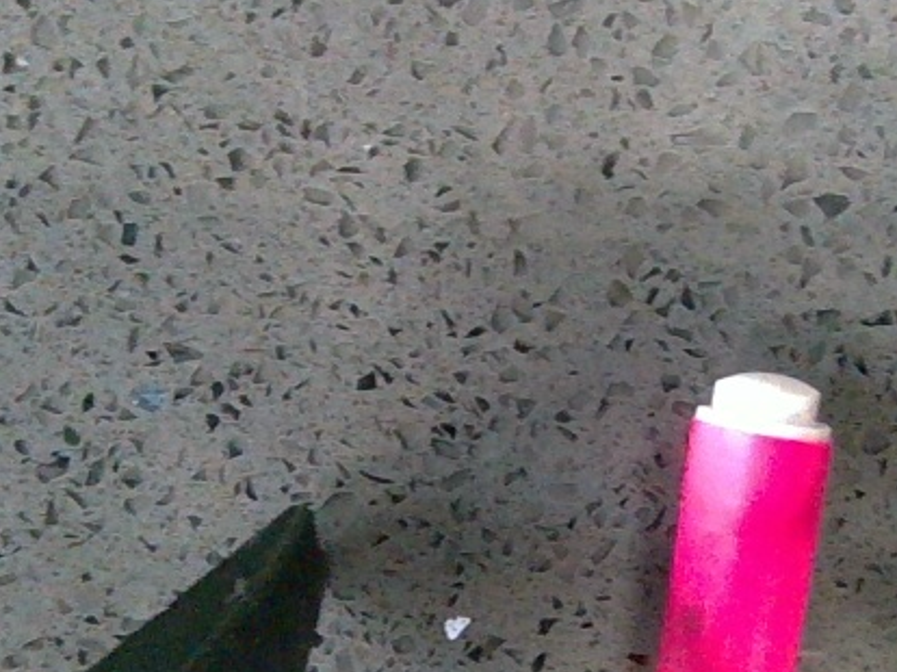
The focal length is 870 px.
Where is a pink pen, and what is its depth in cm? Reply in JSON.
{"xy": [759, 443], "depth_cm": 8.9}
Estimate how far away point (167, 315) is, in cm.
10.1
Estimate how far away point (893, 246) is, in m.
0.098
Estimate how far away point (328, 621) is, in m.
0.083
